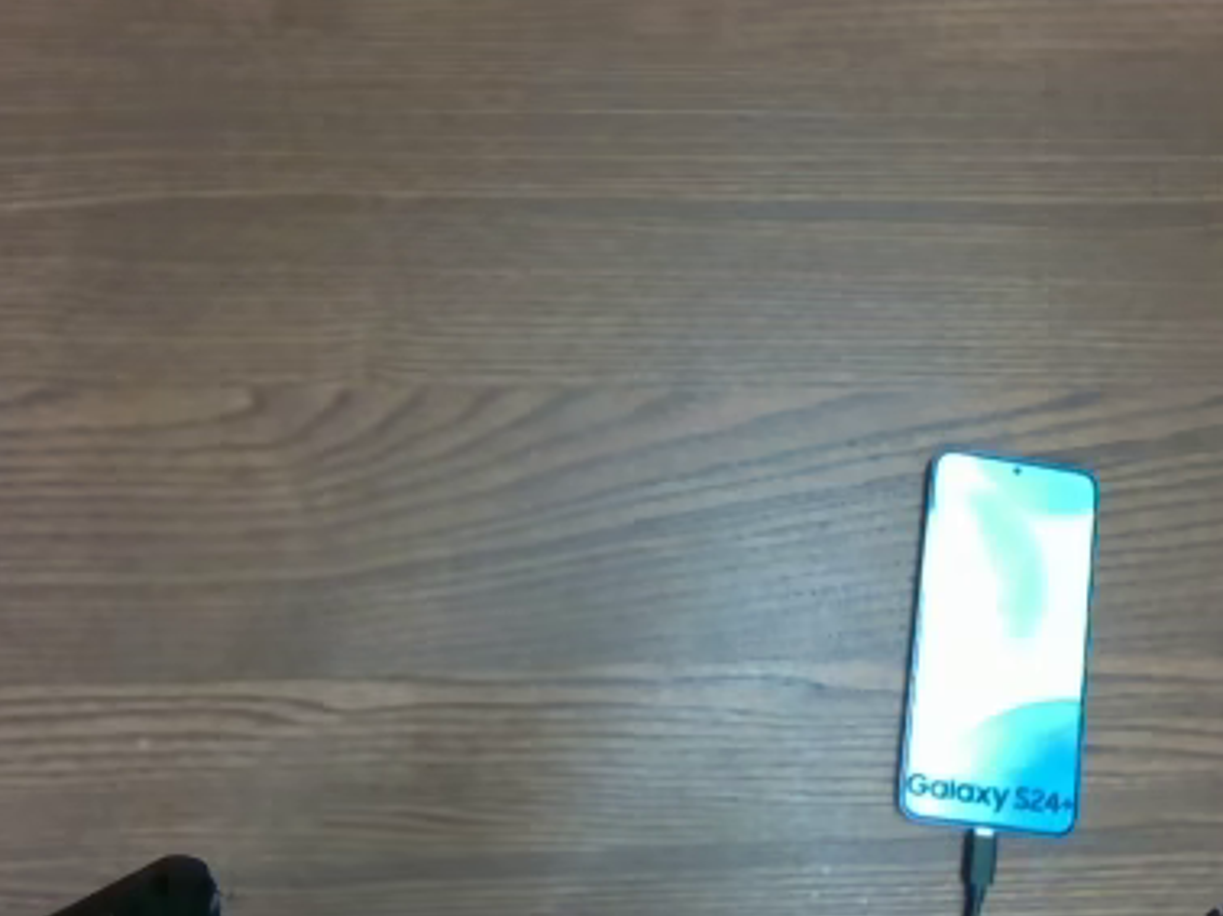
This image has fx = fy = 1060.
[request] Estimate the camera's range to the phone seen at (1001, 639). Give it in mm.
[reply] About 446 millimeters from the camera.
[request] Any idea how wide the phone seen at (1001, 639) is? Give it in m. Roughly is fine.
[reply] It measures about 0.07 meters.
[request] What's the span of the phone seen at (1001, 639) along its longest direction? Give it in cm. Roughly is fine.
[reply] close to 16 centimeters
